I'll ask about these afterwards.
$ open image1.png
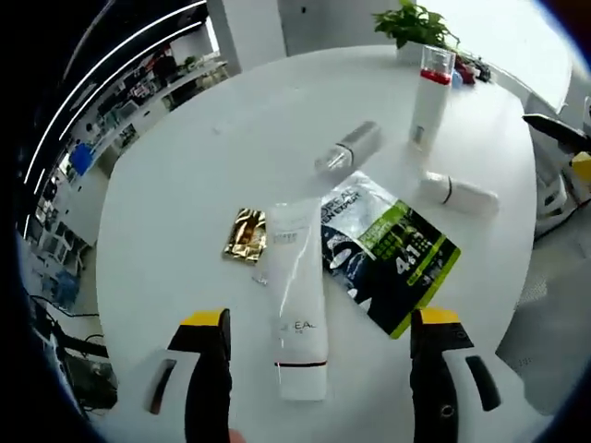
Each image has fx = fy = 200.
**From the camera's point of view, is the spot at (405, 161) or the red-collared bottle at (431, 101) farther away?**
The spot at (405, 161)

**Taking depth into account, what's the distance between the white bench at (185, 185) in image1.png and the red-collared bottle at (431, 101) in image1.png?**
Roughly 0.399 m

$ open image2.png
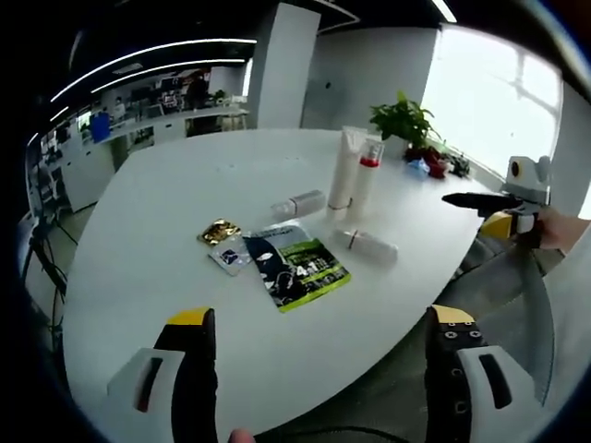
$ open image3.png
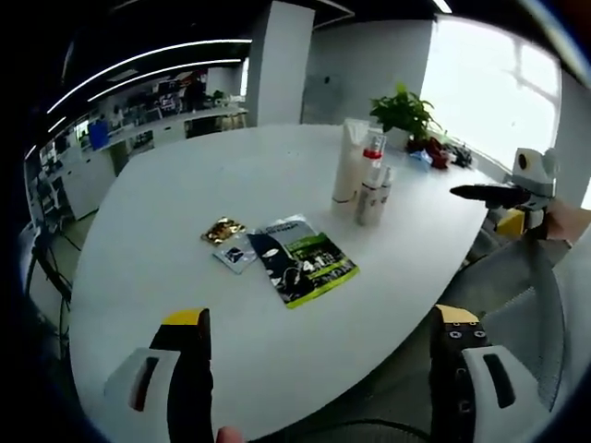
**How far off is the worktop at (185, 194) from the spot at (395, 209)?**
Roughly 0.510 m

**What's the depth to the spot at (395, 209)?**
Roughly 0.437 m

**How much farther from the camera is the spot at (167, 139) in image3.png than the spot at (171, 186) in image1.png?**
1.265 m

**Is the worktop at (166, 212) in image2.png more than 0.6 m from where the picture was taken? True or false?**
False

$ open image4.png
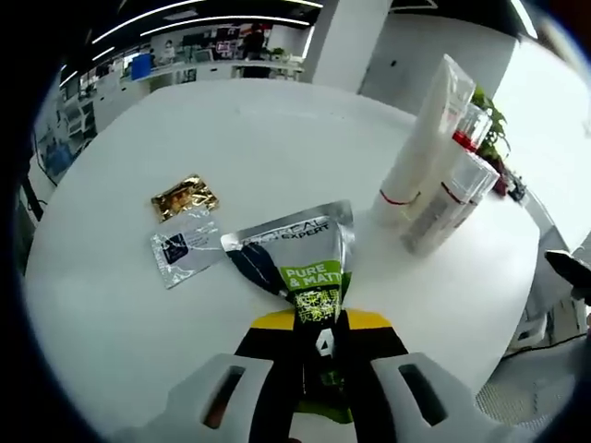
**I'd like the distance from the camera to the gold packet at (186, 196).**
Roughly 0.172 m

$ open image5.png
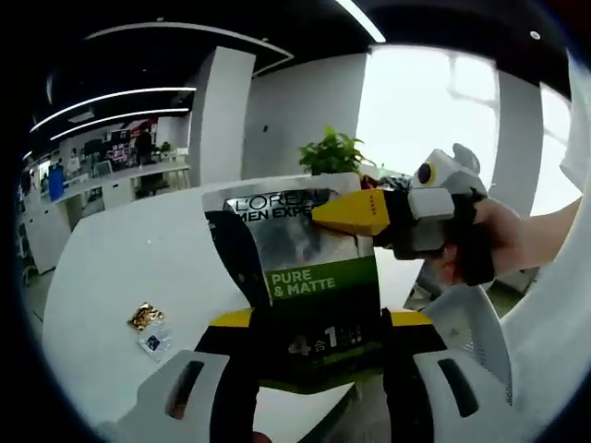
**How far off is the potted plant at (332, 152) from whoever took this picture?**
Roughly 0.969 m

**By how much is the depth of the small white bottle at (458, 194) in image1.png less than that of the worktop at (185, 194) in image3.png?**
0.212 m

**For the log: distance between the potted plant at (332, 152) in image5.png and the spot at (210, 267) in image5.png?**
Roughly 0.819 m

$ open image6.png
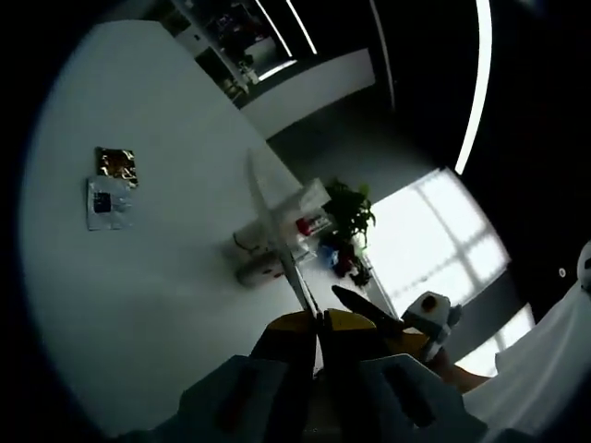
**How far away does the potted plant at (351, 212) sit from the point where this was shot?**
Roughly 1.022 m

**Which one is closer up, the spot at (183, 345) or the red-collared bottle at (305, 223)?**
The spot at (183, 345)

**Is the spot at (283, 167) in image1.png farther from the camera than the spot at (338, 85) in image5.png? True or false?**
False

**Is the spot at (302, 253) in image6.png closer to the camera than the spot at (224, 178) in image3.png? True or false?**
True

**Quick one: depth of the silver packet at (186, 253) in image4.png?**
Roughly 0.136 m

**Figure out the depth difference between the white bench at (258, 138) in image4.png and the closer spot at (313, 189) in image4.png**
Roughly 0.054 m

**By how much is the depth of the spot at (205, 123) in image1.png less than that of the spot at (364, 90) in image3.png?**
1.870 m

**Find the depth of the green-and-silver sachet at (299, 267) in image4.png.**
Roughly 0.125 m

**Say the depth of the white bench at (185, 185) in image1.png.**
Roughly 0.281 m

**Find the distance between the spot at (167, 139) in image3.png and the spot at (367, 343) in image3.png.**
Roughly 2.443 m

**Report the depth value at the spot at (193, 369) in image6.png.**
Roughly 0.128 m

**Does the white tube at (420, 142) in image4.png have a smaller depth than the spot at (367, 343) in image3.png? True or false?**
True

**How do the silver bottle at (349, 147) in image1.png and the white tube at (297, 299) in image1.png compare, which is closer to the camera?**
The white tube

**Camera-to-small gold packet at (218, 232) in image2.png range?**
Roughly 0.314 m

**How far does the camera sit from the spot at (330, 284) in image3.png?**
Roughly 0.258 m

